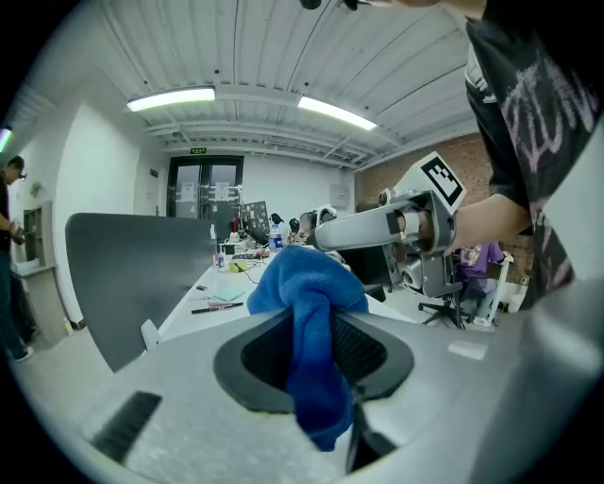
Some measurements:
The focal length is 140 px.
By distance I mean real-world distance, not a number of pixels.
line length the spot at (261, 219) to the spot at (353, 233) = 1094 millimetres
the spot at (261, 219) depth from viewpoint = 1123 millimetres
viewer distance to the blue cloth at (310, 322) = 83 millimetres
